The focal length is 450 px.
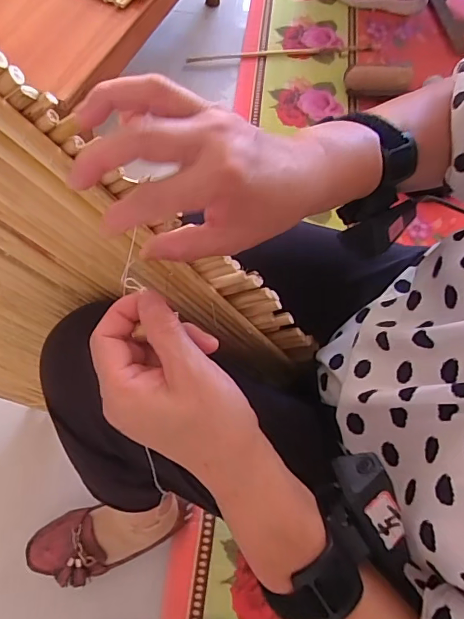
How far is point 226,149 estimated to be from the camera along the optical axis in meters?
0.230

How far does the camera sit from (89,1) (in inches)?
30.87

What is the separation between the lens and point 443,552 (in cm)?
27.8

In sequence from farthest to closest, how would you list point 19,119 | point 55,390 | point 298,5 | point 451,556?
point 298,5, point 55,390, point 451,556, point 19,119

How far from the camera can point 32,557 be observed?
2.157ft

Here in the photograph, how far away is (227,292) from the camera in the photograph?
0.382 metres

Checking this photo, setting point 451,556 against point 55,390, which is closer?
point 451,556

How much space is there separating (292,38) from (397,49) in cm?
25.9

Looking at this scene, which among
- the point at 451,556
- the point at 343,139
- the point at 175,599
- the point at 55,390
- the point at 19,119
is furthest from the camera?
the point at 175,599

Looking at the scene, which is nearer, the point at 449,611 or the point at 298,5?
the point at 449,611

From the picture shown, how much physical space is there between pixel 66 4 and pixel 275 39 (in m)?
0.542

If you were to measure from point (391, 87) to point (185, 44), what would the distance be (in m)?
0.630

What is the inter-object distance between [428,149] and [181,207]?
0.247m

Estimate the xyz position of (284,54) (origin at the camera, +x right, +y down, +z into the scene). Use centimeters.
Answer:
(12.6, -63.3, 108.6)

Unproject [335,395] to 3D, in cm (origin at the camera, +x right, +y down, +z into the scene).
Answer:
(9.0, 7.4, 41.5)

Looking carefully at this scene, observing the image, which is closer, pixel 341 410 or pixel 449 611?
pixel 449 611

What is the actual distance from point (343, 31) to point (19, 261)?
1.135 meters

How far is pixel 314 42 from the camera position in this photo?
110.8 cm

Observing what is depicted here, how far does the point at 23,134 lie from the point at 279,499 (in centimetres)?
24.8

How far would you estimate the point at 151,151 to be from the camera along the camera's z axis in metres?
0.223

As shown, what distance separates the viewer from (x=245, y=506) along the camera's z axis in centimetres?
25.2

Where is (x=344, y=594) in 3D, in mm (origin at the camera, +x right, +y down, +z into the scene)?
(60, 156, 264)

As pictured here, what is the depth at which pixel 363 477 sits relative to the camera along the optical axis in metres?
0.279
